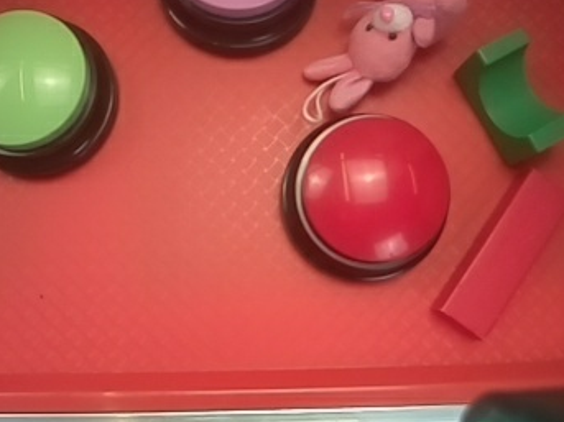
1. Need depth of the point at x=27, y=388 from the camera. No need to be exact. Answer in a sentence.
The z-distance from the camera to the point at x=27, y=388 is 26 cm.
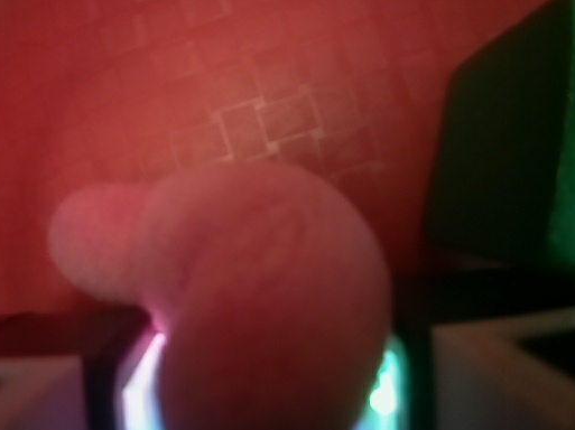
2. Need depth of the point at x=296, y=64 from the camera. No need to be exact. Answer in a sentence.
The z-distance from the camera to the point at x=296, y=64 is 7 cm.
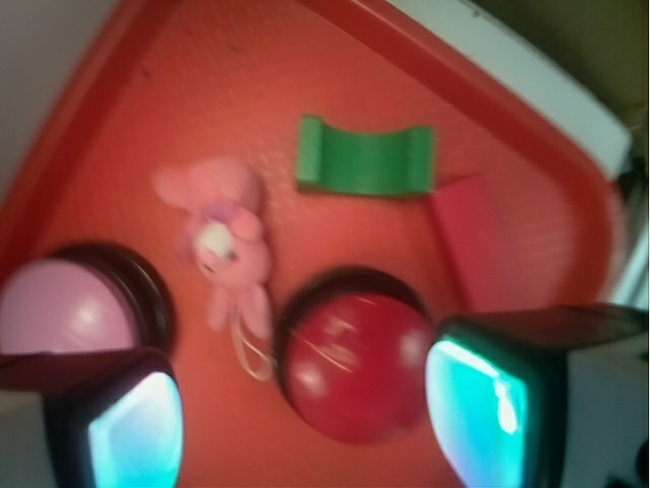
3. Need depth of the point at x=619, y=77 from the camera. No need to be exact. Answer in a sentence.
The z-distance from the camera to the point at x=619, y=77 is 17 cm.
